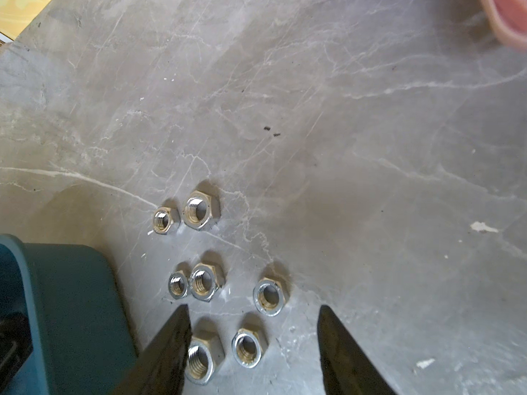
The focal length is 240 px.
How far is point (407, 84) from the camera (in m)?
0.143
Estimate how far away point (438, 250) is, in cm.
12.5
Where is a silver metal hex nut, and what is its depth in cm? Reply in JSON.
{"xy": [250, 344], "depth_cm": 15.0}
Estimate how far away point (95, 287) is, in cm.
17.7
